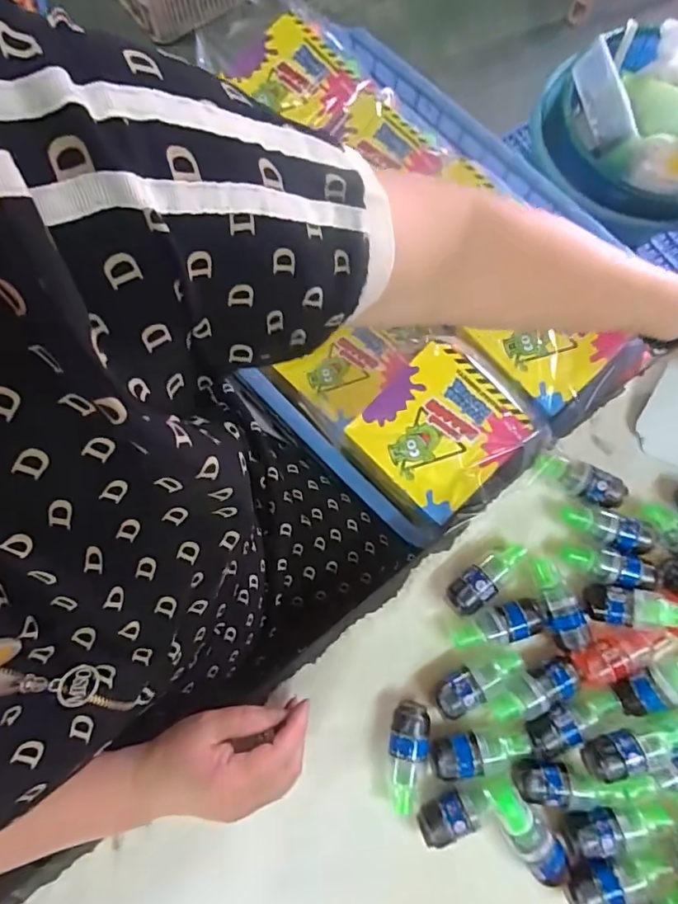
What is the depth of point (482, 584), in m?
0.416
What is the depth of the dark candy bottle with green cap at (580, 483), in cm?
44.7
